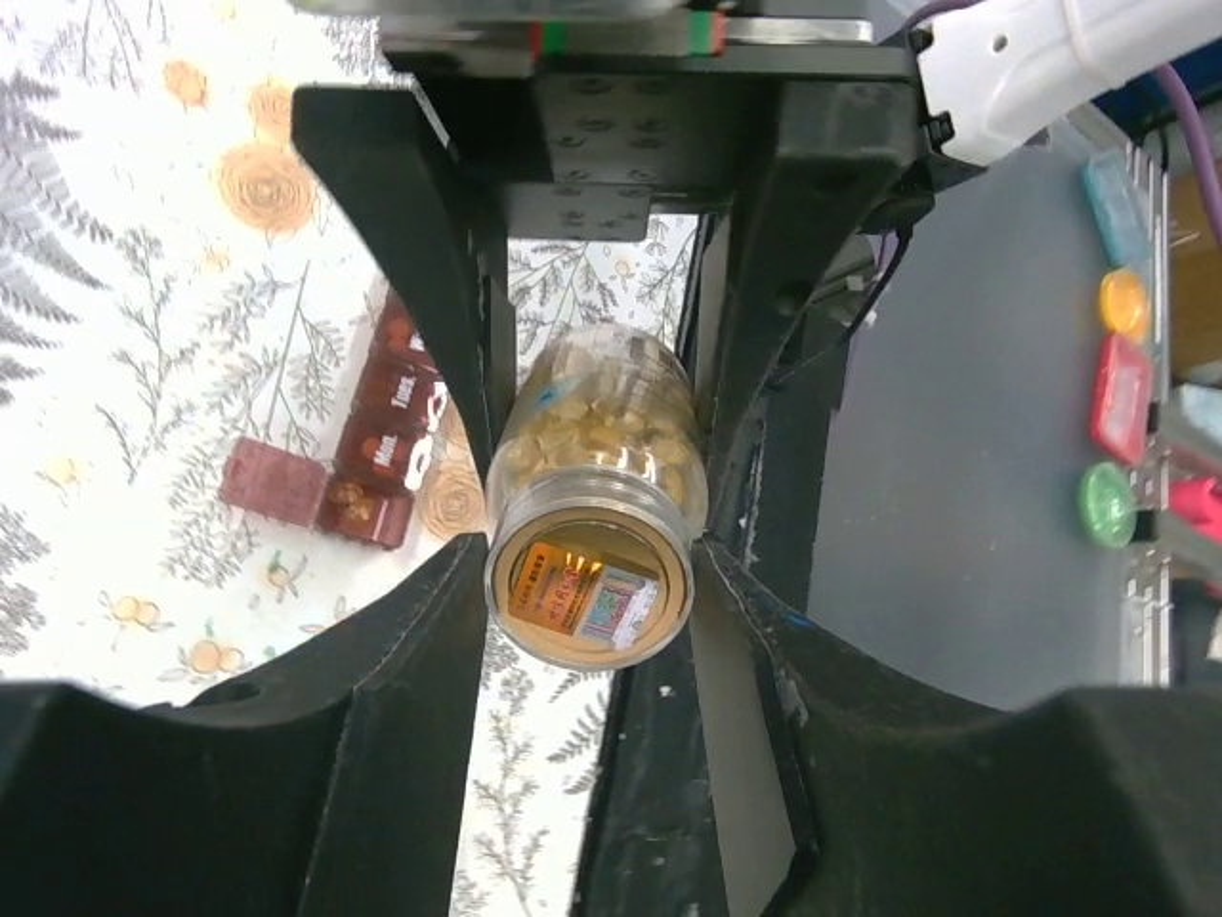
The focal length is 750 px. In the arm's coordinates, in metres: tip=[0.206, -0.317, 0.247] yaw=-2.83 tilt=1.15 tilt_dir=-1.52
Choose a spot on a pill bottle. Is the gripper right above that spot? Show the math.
Pill bottle: at (596, 476)
Where the gripper would land: (589, 555)
Error right in the picture ≈ -0.005 m
Error up in the picture ≈ 0.014 m
Picture right, in the arm's axes = (cos(yaw), sin(yaw)) = (cos(-2.83), sin(-2.83)) = (-0.952, -0.307)
Picture up, in the arm's axes = (-sin(yaw), cos(yaw)) = (0.307, -0.952)
Move = error right · picture right + error up · picture up = -0.005 · (-0.952, -0.307) + 0.014 · (0.307, -0.952) = (0.009, -0.012) m
Target = tip + move = (0.206, -0.317) + (0.009, -0.012) = (0.215, -0.329) m
Distance to move = √(0.009² + (-0.012)²) = 0.015 m
Lined up (within 0.02 m)? 0.015 < 0.02, so yes
